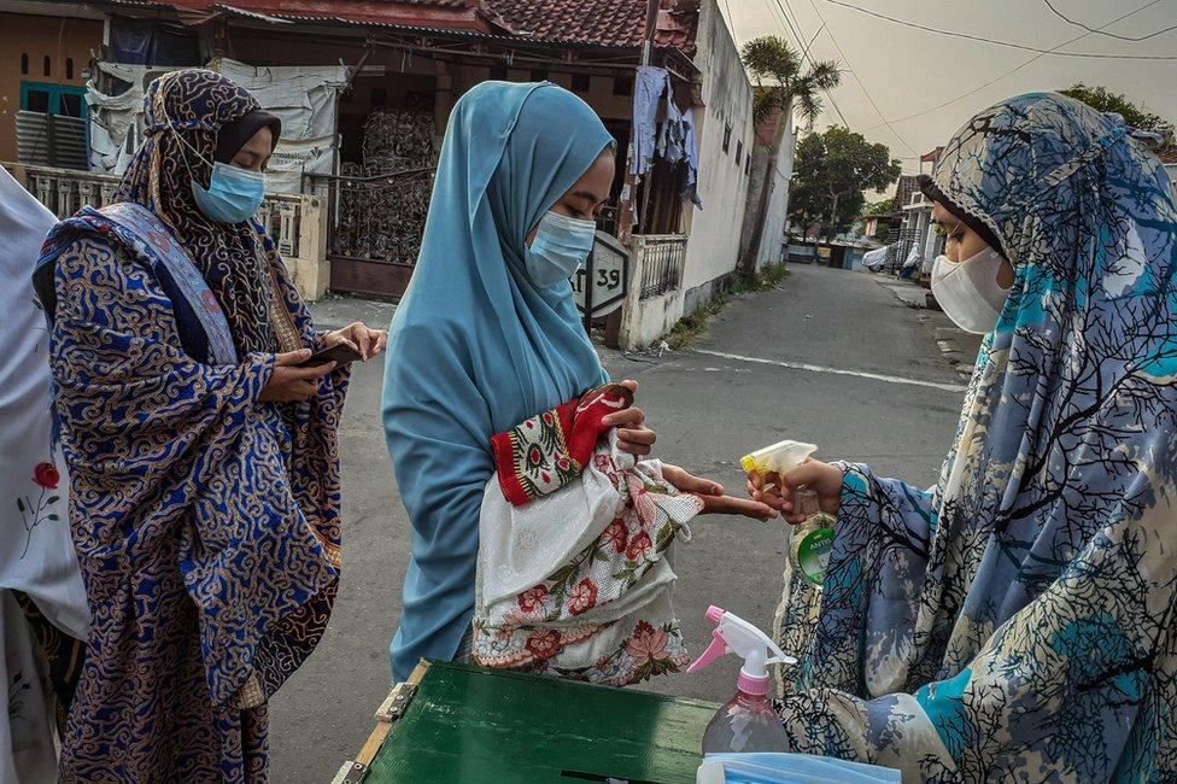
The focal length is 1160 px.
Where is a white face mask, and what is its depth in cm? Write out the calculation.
Pixel: (970, 290)
Edge pixels: (946, 256), (985, 332)
Size in the image = sqrt((985 - 946)**2 + (332 - 256)**2) = 85 px
Actual size ~ 9.4 cm
Depth = focal length * actual size / size in the image = 1160 * 9.4 / 85 = 128.3 cm
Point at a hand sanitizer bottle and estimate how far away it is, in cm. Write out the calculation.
Pixel: (804, 503)
Edge pixels: (774, 444), (820, 588)
Size in the image = sqrt((820 - 774)**2 + (588 - 444)**2) = 151 px
Actual size ~ 18.4 cm
Depth = focal length * actual size / size in the image = 1160 * 18.4 / 151 = 141.4 cm
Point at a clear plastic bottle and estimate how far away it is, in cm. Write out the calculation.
Pixel: (750, 689)
Edge pixels: (736, 615), (749, 753)
Size in the image = sqrt((749 - 736)**2 + (753 - 615)**2) = 139 px
Actual size ~ 13.4 cm
Depth = focal length * actual size / size in the image = 1160 * 13.4 / 139 = 111.8 cm
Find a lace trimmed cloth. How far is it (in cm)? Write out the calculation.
Pixel: (578, 551)
Edge pixels: (571, 402), (585, 679)
Size in the image = sqrt((585 - 571)**2 + (679 - 402)**2) = 277 px
Actual size ~ 32.8 cm
Depth = focal length * actual size / size in the image = 1160 * 32.8 / 277 = 137.4 cm
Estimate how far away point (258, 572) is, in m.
1.591
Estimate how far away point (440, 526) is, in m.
1.421
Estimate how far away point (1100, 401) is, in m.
1.116
